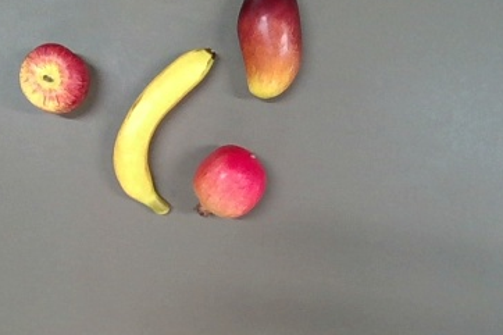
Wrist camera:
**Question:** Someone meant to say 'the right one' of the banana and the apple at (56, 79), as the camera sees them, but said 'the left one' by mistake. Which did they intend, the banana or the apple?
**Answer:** The banana

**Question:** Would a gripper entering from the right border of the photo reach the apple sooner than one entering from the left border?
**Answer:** No

